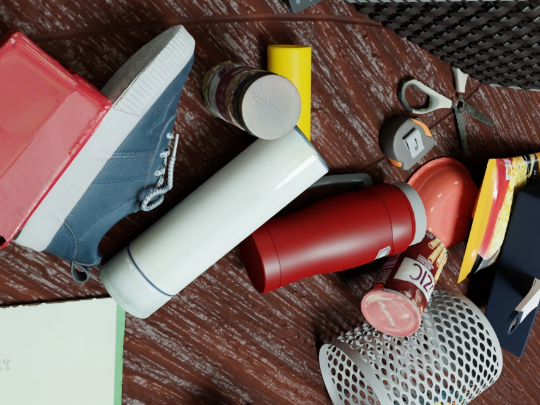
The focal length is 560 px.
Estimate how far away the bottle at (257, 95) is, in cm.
51.1
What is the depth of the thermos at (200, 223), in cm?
53.2
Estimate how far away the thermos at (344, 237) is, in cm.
62.7
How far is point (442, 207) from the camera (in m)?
0.71
